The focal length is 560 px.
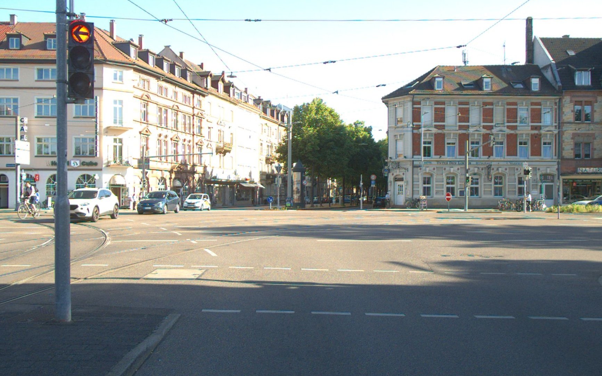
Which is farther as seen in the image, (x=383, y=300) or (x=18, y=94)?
(x=18, y=94)

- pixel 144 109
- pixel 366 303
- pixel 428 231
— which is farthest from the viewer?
pixel 144 109

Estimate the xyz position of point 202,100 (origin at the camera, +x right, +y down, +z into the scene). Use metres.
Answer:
(-13.24, -11.24, 75.54)

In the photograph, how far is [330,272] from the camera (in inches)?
406

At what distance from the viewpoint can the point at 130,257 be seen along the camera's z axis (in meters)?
11.9

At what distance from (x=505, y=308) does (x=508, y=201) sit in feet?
159

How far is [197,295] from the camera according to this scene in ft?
26.1

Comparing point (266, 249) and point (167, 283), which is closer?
point (167, 283)

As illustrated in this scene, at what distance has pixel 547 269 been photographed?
11.4 meters

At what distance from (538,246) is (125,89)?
5042 cm

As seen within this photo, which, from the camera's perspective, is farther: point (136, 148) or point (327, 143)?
point (327, 143)

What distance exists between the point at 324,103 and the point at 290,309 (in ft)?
214

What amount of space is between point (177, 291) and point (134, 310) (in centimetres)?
128

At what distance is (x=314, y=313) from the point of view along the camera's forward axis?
686cm

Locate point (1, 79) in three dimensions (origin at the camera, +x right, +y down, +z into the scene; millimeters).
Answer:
(-30634, -10619, 57064)

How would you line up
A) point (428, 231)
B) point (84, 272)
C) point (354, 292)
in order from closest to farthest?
point (354, 292)
point (84, 272)
point (428, 231)

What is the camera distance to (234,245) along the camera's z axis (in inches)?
578

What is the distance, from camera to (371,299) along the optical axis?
793 centimetres

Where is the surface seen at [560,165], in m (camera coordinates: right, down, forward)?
(26.87, -2.20, 58.38)

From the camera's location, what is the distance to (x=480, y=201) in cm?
5804

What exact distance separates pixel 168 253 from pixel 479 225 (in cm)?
1536

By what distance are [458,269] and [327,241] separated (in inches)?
226

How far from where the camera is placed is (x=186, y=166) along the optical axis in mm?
71211
